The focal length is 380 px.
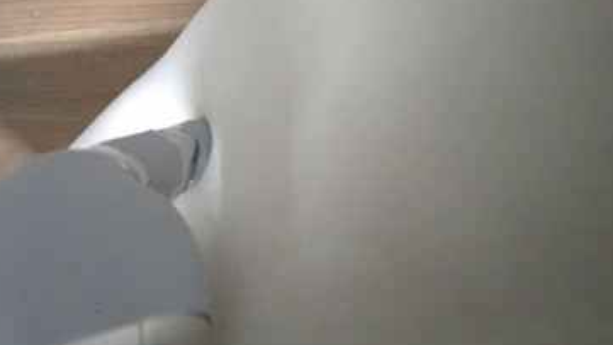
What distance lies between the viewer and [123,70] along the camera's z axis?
35.4 cm

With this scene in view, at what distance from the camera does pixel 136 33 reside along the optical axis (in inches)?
12.54

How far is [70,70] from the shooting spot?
373mm

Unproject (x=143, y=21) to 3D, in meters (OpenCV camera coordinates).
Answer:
(-0.140, -0.120, 0.308)

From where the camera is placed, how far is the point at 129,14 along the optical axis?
0.307 meters

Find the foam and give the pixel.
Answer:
(489, 136)

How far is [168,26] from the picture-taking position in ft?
1.005

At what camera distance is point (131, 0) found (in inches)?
11.73

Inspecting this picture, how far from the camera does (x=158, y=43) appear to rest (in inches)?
12.66

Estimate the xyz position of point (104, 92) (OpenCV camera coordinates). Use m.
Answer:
(-0.224, -0.083, 0.385)

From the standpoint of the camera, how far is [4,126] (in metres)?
0.499

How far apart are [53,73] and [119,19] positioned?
0.471ft
